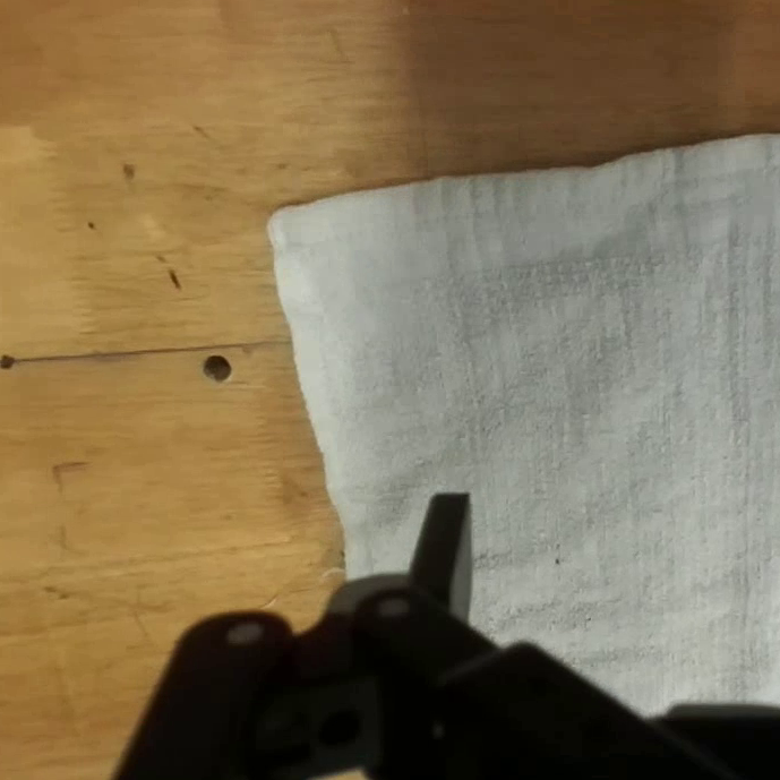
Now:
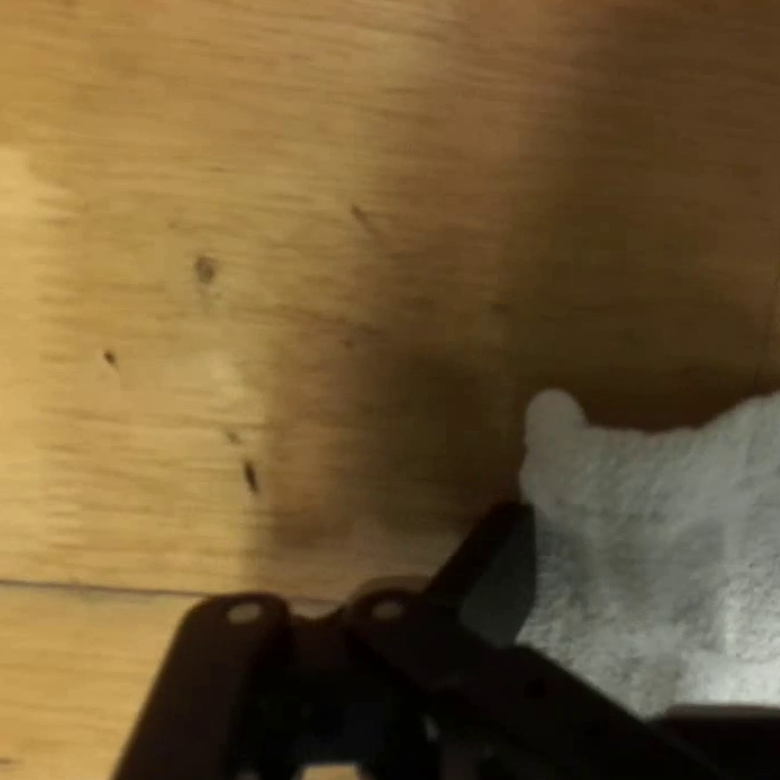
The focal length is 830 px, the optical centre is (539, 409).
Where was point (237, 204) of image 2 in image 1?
[137, 134]
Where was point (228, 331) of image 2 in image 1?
[146, 201]
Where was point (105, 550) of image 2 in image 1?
[109, 332]
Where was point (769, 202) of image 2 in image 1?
[400, 86]
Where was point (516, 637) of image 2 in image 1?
on the gripper
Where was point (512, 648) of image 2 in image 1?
on the gripper
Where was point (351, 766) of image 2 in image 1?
on the gripper
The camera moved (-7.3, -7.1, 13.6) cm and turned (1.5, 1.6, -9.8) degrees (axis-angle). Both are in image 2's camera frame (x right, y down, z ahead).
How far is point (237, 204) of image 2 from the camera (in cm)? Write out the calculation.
Match in image 1: (137, 134)
Lens distortion: small
Without the rotation = (137, 134) rotated by (-1.5, -1.6, 9.8) degrees = (163, 88)
Shift in y = 88 − 204 = -116 px
Pixels from centre = 88 − 409 = -321 px
Depth = (focal length × move down − pixels from centre × move ahead) ÷ shift = (830 × (-7.1) − (-321) × 13.6) ÷ (-116) = (-5893 − (-4365.6)) ÷ (-116) = -1527.4 ÷ (-116) = 13.2 cm
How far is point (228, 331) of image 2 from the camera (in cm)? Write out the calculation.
Match in image 1: (146, 201)
Lens distortion: small
Without the rotation = (146, 201) rotated by (-1.5, -1.6, 9.8) degrees = (160, 155)
Shift in y = 155 − 331 = -176 px
Pixels from centre = 155 − 409 = -254 px
Depth = (focal length × move down − pixels from centre × move ahead) ÷ shift = (830 × (-7.1) − (-254) × 13.6) ÷ (-176) = (-5893 − (-3454.4)) ÷ (-176) = -2438.6 ÷ (-176) = 13.9 cm
